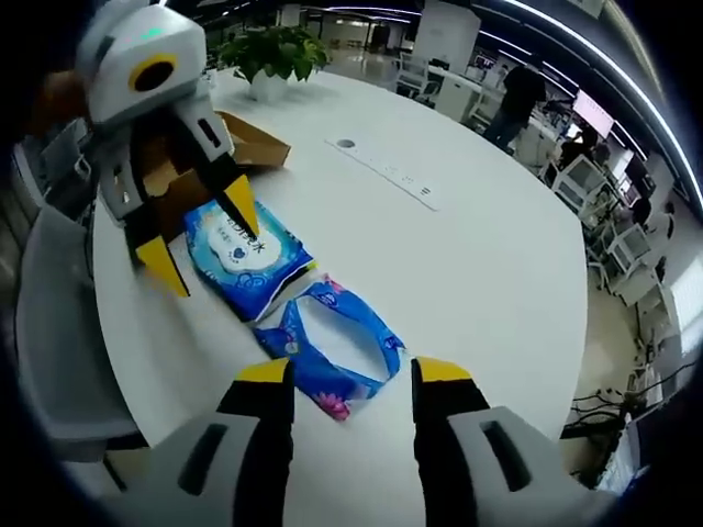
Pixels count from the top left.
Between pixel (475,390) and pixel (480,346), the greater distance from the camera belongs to pixel (480,346).
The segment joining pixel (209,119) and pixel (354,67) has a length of five hundred forty-nine centimetres.
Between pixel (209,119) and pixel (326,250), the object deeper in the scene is pixel (326,250).
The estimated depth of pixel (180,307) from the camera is twenty-three centimetres.
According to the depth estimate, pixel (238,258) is twenty-four centimetres from the camera.
